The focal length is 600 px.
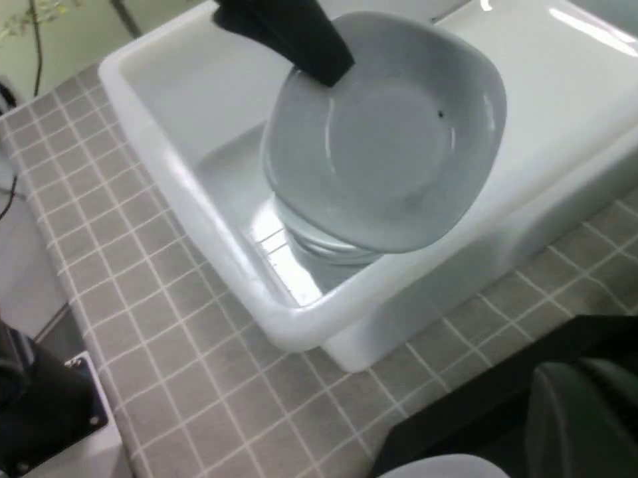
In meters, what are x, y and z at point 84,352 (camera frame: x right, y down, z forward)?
(-0.220, 0.108, 0.583)

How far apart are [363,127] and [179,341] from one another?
12.16 inches

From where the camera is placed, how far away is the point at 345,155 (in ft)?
1.12

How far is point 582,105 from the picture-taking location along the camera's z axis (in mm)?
518

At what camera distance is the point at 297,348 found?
372mm

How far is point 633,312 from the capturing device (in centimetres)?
45.8

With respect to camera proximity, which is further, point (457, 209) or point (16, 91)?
point (16, 91)

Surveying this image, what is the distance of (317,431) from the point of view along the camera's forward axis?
0.47 metres

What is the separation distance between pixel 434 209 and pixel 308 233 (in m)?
0.12

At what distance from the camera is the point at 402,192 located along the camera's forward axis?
1.102 ft

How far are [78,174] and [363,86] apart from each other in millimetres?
511

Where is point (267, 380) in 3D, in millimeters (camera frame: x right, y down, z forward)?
(-43, 120, 509)

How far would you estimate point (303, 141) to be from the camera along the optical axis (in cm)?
33.8

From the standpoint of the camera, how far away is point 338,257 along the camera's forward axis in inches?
17.04

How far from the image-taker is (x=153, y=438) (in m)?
0.51

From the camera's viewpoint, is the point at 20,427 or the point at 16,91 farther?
the point at 16,91

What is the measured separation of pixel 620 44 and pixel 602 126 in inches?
7.67

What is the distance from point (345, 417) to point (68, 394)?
23.3 centimetres

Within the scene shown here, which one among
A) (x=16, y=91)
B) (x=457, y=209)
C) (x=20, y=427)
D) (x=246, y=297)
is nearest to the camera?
(x=457, y=209)

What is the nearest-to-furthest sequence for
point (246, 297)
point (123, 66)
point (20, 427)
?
point (246, 297) → point (20, 427) → point (123, 66)

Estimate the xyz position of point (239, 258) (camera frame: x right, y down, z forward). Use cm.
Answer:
(-5.4, 1.3, 41.1)

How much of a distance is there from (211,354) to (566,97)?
0.39 m

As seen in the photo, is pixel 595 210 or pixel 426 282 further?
pixel 595 210
